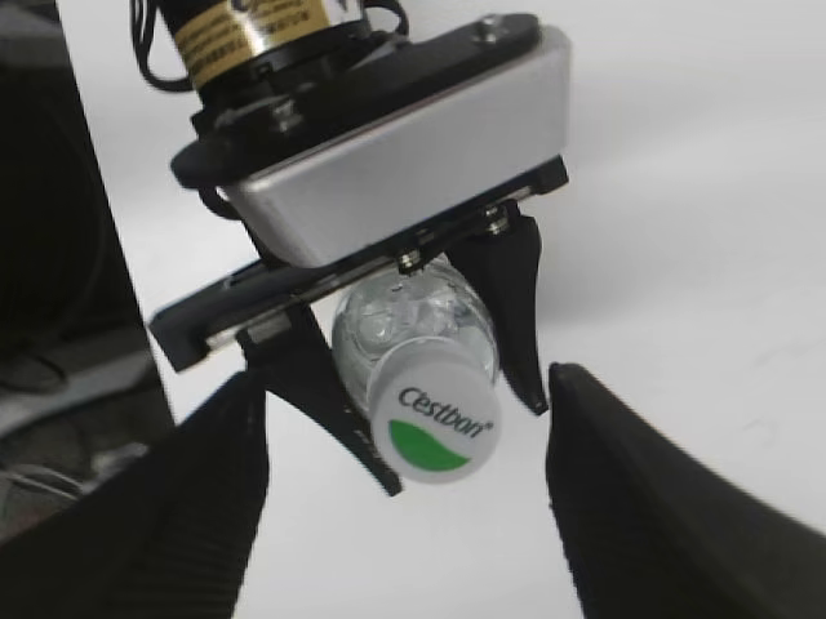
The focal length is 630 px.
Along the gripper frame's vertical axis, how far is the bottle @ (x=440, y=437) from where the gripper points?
Go 21 millimetres down.
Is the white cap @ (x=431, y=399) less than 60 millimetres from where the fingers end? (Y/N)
Y.
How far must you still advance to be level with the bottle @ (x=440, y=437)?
The bottle @ (x=440, y=437): 21 millimetres.
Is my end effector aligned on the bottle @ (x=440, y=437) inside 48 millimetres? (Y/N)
Y.
